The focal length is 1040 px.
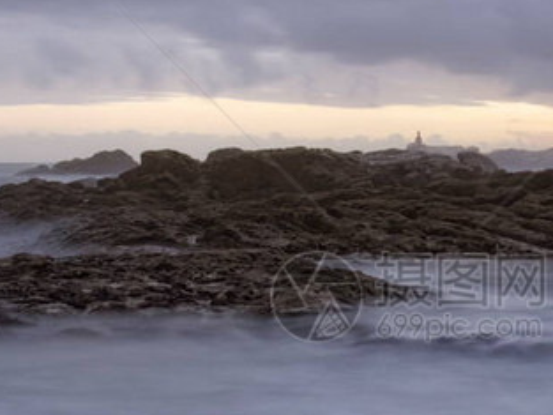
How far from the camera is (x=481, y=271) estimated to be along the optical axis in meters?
18.7

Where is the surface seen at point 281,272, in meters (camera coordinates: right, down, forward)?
(0.09, 1.00, 15.97)

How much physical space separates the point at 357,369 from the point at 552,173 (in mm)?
15862

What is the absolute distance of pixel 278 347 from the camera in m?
13.0

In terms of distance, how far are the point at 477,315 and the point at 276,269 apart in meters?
3.33

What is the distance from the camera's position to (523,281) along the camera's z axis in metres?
18.0

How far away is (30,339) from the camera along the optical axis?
13.0 metres

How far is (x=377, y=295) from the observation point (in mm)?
15232

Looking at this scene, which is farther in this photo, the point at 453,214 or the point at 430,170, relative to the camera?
the point at 430,170

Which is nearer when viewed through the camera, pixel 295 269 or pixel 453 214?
pixel 295 269

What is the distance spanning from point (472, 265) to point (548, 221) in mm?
4355

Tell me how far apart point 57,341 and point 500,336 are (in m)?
5.61

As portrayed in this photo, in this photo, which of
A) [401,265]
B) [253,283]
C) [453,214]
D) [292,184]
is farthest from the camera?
[292,184]

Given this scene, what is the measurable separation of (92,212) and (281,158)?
6.12 meters

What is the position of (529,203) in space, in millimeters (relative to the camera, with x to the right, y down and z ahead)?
(5897, -102, 23854)

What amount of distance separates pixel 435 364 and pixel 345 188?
553 inches

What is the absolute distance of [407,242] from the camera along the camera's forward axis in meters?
20.3

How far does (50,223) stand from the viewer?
24.5 metres

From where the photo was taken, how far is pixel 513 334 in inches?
533

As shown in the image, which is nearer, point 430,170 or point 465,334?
point 465,334

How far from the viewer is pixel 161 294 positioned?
14.9m

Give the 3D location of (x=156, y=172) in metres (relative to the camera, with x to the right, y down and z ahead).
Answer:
(-3.06, -0.88, 27.76)

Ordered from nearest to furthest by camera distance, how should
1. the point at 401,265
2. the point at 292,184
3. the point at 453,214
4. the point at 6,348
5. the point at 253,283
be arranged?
the point at 6,348 → the point at 253,283 → the point at 401,265 → the point at 453,214 → the point at 292,184
